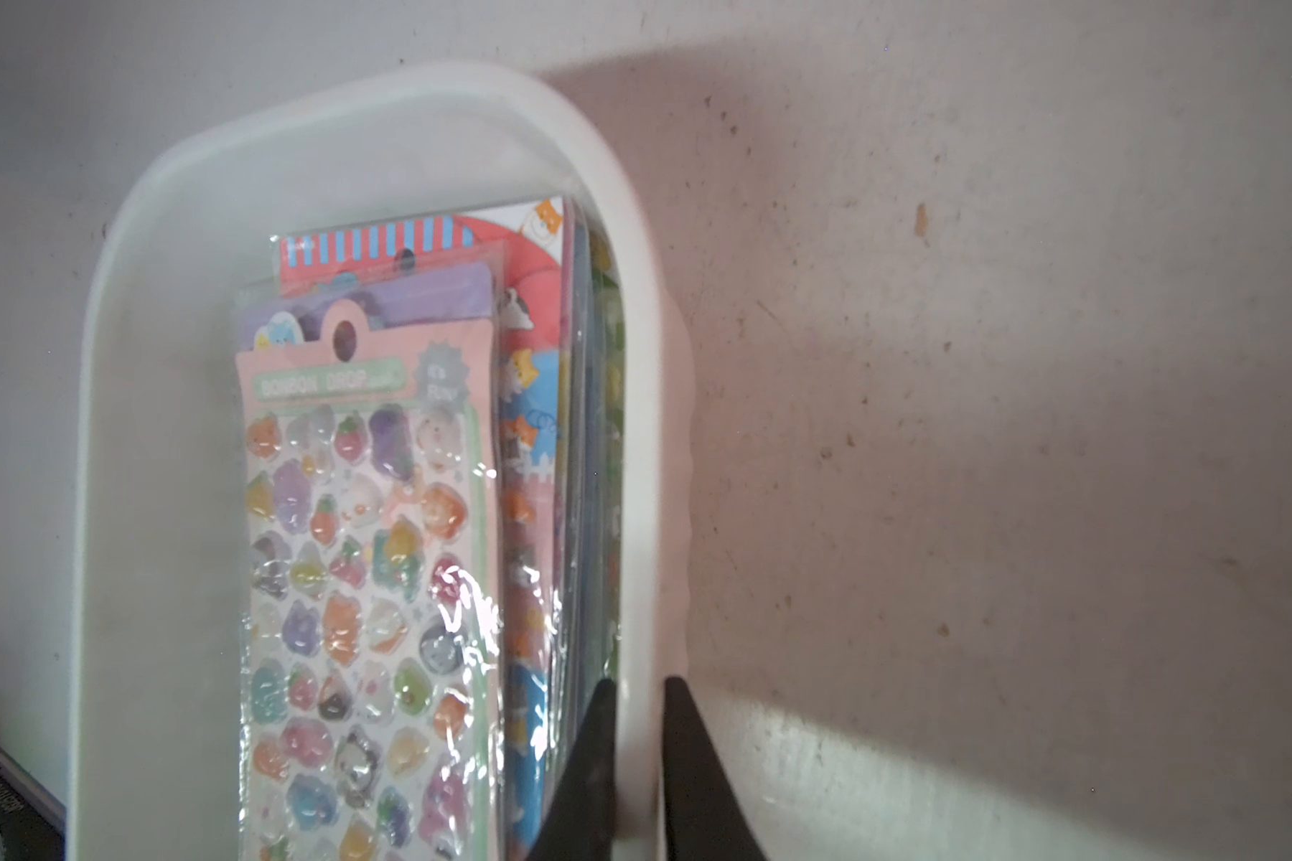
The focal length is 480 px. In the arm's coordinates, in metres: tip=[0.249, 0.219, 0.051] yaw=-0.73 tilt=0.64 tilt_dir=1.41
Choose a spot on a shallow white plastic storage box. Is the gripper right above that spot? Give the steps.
Shallow white plastic storage box: at (143, 643)
Going straight down, the gripper lands at: (701, 636)
Offset right in the image ≈ -0.160 m
Offset up in the image ≈ -0.009 m
Image right, in the arm's axes = (cos(yaw), sin(yaw)) = (cos(-0.73), sin(-0.73)) = (0.745, -0.667)
Image up, in the arm's axes = (-sin(yaw), cos(yaw)) = (0.667, 0.745)
Move = offset right × image right + offset up × image up = -0.160 × (0.745, -0.667) + (-0.009) × (0.667, 0.745) = (-0.125, 0.100) m
Target = tip + move = (0.249, 0.219) + (-0.125, 0.100) = (0.124, 0.319) m
Distance to move = √((-0.125)² + 0.100²) = 0.160 m
Lined up (within 0.02 m)? 0.160 ≥ 0.02, so no
